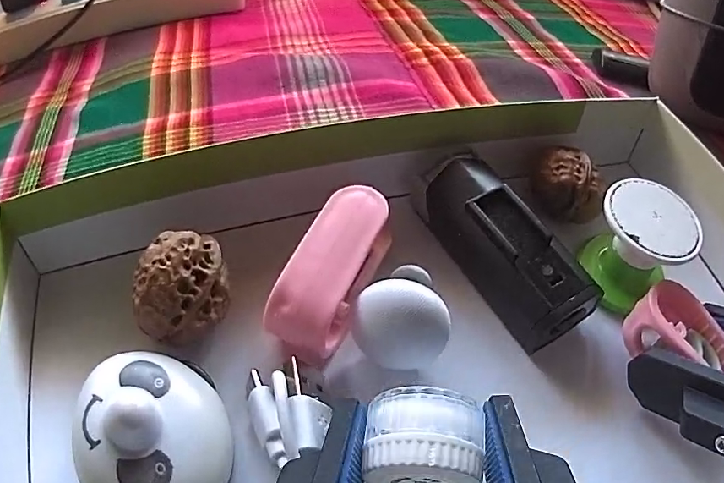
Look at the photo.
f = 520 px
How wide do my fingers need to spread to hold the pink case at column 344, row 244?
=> 0.8 inches.
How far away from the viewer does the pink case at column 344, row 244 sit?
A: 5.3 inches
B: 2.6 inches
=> A
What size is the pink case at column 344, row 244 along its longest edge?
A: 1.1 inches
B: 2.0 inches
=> B
